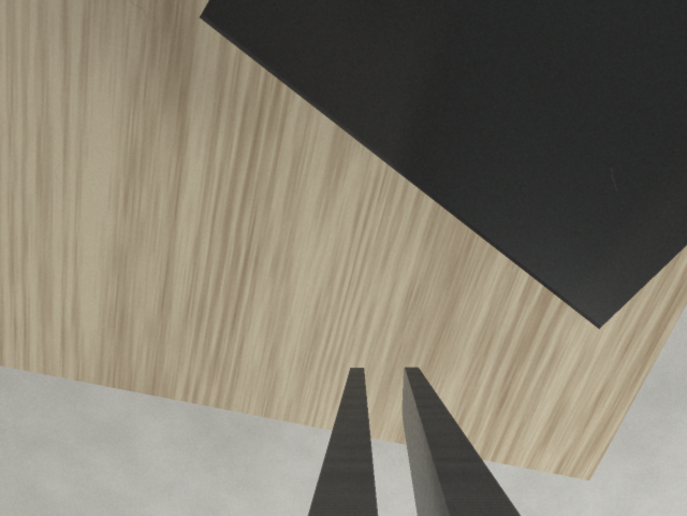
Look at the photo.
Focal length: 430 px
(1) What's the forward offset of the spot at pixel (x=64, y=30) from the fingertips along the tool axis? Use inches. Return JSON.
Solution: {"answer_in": 3.3}
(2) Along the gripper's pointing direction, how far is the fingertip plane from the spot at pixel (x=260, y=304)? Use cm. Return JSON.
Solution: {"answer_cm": 8.3}
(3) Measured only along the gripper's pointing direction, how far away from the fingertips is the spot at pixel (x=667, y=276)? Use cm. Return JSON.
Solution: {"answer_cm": 8.5}
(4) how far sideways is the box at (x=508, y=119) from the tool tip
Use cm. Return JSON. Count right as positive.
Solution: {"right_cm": 2.1}
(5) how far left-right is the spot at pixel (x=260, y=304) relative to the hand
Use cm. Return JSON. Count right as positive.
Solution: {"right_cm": -5.1}
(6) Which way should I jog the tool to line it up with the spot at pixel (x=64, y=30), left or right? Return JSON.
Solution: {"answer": "left"}
